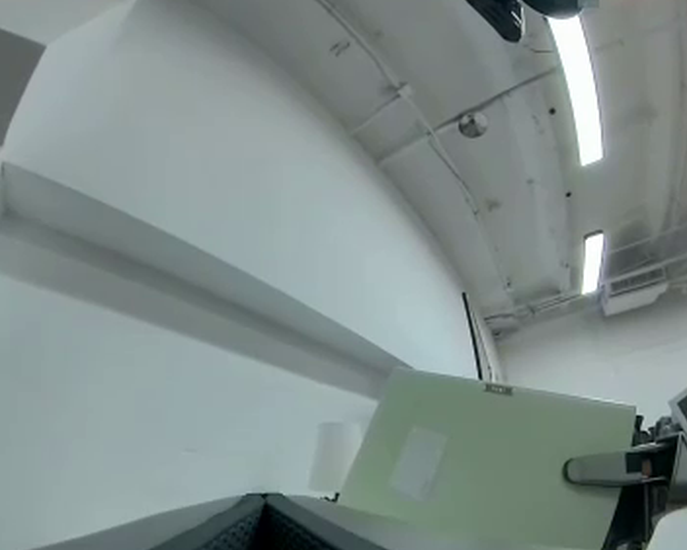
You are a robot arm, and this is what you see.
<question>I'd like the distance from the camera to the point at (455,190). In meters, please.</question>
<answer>It's about 2.650 meters away.</answer>
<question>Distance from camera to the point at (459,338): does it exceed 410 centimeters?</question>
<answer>nope</answer>
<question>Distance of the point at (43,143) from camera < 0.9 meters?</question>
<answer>yep</answer>
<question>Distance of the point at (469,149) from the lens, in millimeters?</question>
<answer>I'd estimate 2588 millimeters.</answer>
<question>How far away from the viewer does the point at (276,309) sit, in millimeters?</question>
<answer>It's 905 millimeters away.</answer>
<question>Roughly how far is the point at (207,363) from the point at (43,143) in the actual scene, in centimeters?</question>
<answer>Approximately 65.8 centimeters.</answer>
